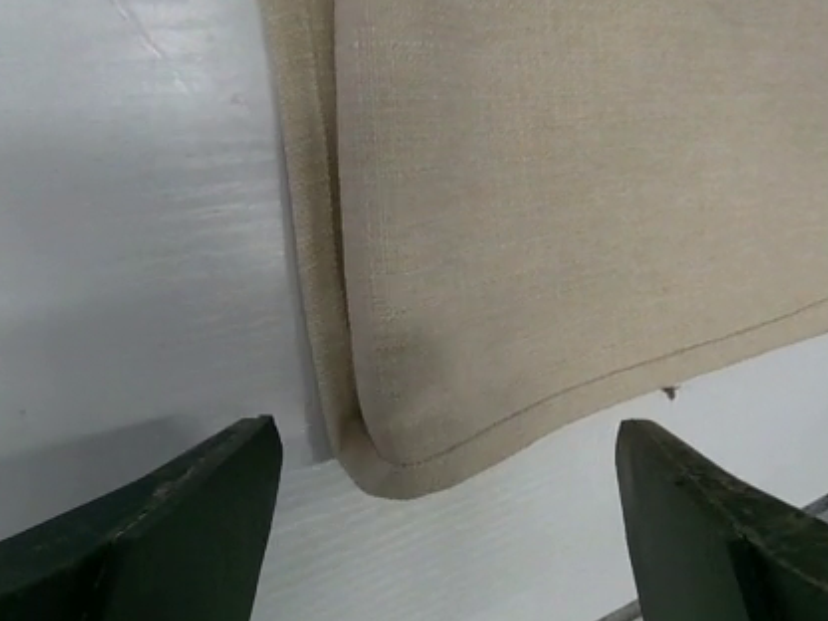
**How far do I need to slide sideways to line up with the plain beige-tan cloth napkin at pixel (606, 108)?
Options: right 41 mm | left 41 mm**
right 41 mm

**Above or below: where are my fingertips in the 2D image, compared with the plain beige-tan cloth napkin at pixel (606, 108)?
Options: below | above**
below

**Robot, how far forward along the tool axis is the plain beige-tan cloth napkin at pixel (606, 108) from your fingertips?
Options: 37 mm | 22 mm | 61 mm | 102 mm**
102 mm

